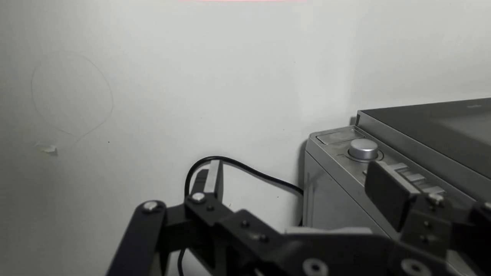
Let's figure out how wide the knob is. 3.1 cm wide.
